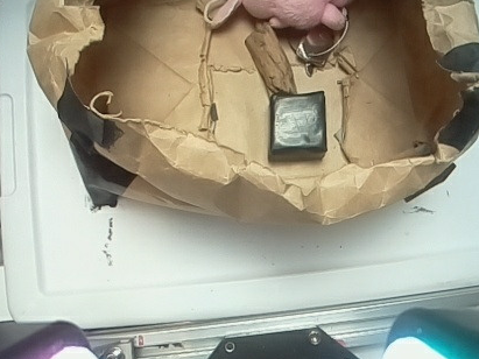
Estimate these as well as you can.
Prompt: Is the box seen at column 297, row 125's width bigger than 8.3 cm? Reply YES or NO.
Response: NO

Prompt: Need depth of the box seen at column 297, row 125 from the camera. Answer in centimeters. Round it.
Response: I'd say 28 cm.

